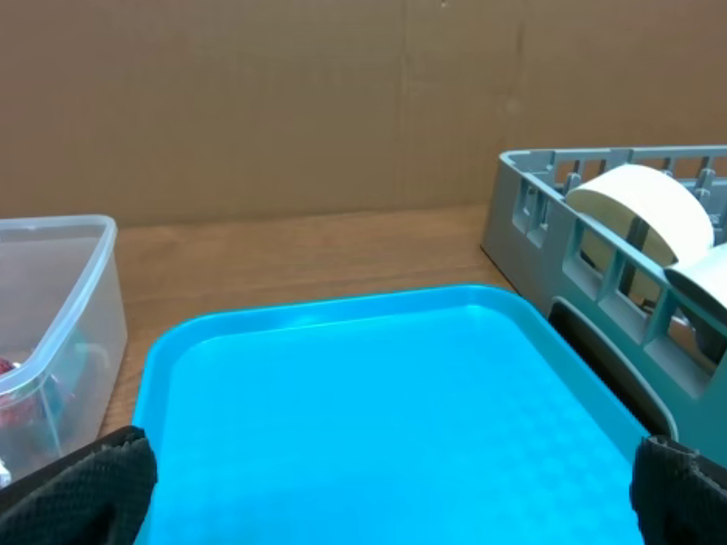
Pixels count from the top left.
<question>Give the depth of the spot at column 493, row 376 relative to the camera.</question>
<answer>36.3 centimeters.</answer>
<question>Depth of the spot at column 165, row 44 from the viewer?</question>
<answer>52.2 centimeters.</answer>
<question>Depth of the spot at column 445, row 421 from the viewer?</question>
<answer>32.6 centimeters.</answer>
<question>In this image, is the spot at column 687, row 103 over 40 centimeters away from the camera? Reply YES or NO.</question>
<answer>YES.</answer>
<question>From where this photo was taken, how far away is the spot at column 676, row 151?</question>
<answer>54.8 centimeters.</answer>
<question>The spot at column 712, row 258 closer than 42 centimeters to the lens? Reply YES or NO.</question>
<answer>YES.</answer>
